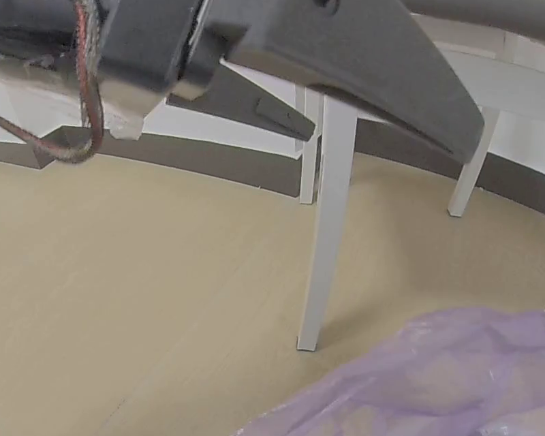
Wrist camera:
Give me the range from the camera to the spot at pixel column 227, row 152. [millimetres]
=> approximately 834 mm
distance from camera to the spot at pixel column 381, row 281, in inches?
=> approximately 24.5 in
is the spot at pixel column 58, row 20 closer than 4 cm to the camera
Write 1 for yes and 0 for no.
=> 0
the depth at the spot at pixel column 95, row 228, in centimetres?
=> approximately 73.0 cm
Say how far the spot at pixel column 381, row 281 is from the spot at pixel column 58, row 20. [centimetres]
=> approximately 61.6 cm
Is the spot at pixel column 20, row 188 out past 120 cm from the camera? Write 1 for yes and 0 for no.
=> 0
